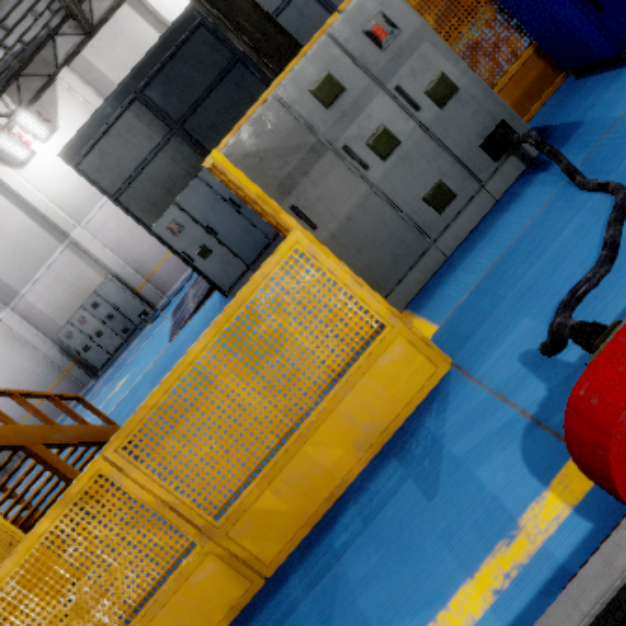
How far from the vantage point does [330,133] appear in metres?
5.09

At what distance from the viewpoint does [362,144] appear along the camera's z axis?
17.0 ft

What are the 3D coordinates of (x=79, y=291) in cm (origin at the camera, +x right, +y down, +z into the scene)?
(-855, -87, 2114)

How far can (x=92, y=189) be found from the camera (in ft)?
67.1

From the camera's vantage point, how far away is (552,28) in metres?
5.50

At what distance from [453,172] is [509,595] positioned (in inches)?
141

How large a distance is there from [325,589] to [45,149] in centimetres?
1999

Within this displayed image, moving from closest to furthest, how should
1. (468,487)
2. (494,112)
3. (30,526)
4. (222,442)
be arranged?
(468,487), (222,442), (494,112), (30,526)

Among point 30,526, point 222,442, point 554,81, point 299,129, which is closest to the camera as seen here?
point 222,442

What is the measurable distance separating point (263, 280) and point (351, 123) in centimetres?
194

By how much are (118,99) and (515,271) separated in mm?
9466

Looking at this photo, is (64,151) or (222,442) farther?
(64,151)

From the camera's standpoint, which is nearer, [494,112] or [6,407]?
[494,112]

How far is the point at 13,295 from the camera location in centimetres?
2069

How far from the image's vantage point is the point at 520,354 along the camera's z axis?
389 cm

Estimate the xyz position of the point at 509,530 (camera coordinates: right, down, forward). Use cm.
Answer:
(93, 101, 311)

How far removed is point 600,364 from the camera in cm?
242

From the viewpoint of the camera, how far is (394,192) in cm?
533

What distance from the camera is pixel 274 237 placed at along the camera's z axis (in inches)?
470

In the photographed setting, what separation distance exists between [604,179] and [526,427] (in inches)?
82.6

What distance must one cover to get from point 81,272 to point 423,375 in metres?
19.1

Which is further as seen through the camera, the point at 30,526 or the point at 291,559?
the point at 30,526

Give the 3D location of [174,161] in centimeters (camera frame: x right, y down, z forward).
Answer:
(-288, -317, 1179)
